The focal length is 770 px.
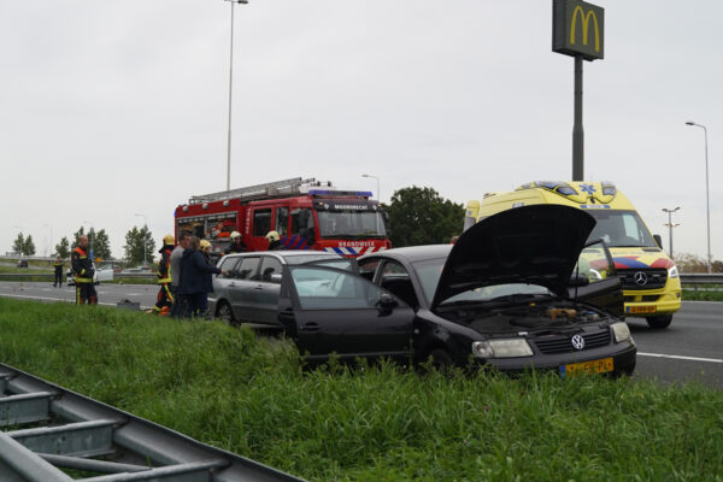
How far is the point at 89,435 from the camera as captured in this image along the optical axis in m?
3.88

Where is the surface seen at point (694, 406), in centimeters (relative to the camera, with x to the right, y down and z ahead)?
(216, 107, 490)

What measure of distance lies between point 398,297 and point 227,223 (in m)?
17.9

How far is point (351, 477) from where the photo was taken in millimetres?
3905

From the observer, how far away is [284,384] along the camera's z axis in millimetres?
5852

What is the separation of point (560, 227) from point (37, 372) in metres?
5.64

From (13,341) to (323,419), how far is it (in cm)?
659

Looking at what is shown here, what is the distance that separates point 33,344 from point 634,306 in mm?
9053

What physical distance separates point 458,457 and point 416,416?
29.9 inches

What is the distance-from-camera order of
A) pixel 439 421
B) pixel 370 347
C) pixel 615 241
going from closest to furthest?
1. pixel 439 421
2. pixel 370 347
3. pixel 615 241

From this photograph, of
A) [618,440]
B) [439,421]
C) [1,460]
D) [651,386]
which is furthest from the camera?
[651,386]

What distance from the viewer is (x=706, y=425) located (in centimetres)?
419

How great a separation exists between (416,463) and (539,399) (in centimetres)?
121

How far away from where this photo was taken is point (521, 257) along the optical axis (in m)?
6.93

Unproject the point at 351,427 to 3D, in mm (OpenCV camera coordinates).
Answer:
(-62, 1132, 4666)

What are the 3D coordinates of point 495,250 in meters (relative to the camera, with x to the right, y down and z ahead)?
(1.17, 0.08, 6.67)

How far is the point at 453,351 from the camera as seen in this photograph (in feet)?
20.2

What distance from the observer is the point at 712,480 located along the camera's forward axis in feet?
10.1

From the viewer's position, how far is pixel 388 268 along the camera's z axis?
7.74 metres

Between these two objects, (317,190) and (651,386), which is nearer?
(651,386)

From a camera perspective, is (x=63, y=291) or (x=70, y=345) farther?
(x=63, y=291)

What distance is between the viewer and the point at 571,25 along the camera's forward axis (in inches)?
806

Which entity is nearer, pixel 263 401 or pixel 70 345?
pixel 263 401
